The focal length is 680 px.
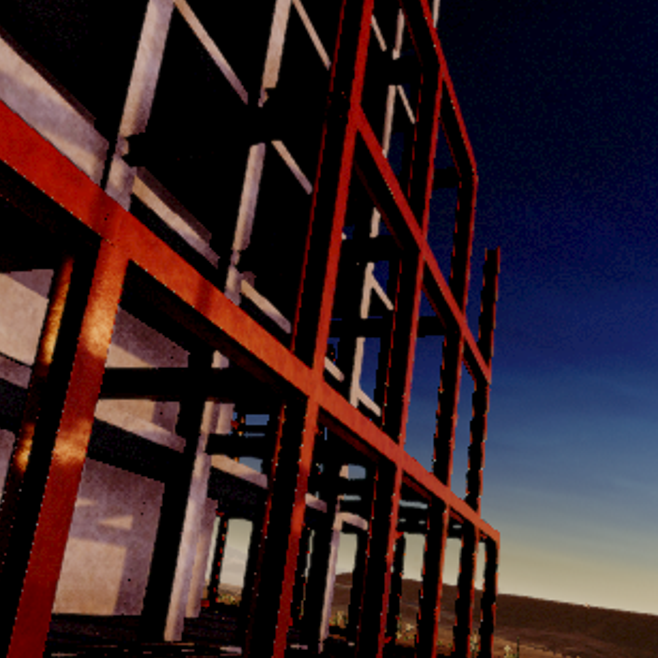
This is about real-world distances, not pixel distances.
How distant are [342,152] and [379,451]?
4505 millimetres

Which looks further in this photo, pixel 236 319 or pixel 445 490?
pixel 445 490

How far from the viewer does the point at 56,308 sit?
481cm

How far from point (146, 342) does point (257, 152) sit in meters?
6.03

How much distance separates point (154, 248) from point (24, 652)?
3113 mm

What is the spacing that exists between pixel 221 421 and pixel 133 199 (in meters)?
11.2

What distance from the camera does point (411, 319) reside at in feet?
42.0

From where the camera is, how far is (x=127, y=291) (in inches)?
638

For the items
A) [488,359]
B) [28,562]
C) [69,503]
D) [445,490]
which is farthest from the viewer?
[488,359]

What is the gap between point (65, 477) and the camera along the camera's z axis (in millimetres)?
4330

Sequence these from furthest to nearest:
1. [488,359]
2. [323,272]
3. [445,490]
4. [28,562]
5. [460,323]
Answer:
[488,359]
[460,323]
[445,490]
[323,272]
[28,562]

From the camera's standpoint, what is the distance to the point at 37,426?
4558 millimetres

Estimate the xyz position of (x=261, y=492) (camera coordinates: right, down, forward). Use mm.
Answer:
(-1688, 4049, 16522)

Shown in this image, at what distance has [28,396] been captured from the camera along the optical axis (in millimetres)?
4507

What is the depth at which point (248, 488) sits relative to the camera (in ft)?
55.4

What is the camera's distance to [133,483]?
17.5 meters

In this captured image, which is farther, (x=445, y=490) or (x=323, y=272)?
(x=445, y=490)

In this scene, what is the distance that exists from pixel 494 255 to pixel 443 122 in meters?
6.17

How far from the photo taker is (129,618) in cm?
1639

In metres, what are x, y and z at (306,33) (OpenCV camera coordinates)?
(-0.75, -7.82, 19.31)

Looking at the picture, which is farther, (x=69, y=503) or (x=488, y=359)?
(x=488, y=359)

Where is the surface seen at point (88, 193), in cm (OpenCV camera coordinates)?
(-169, -95, 468)

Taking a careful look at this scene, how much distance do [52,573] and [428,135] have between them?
11871mm
